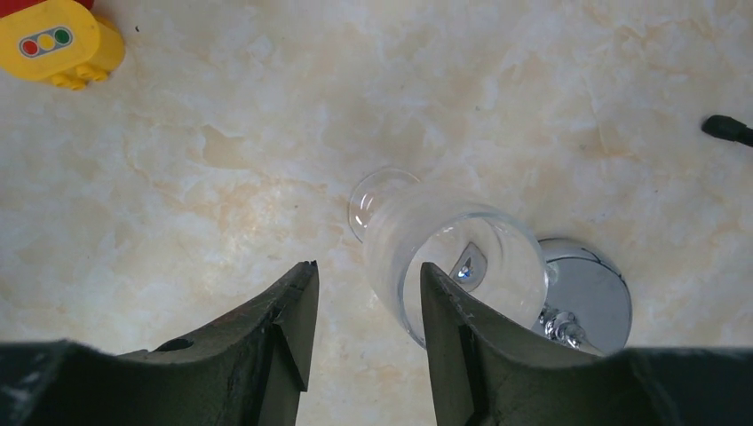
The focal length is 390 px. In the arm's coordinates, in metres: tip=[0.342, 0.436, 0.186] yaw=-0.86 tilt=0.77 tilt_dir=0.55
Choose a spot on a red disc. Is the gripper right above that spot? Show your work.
Red disc: at (29, 46)
Spot straight below the gripper: (339, 218)
Gap right in the picture ≈ -0.190 m
Gap up in the picture ≈ 0.112 m
Picture right, in the arm's axes = (cos(yaw), sin(yaw)) = (cos(-0.86), sin(-0.86)) = (0.652, -0.758)
Picture up, in the arm's axes = (-sin(yaw), cos(yaw)) = (0.758, 0.652)
Move = gap right × picture right + gap up × picture up = -0.190 × (0.652, -0.758) + 0.112 × (0.758, 0.652) = (-0.039, 0.217) m
Target = tip + move = (0.342, 0.436) + (-0.039, 0.217) = (0.303, 0.653) m
Distance to move = √((-0.039)² + 0.217²) = 0.220 m
Lined up (within 0.02 m)? 0.220 ≥ 0.02, so no
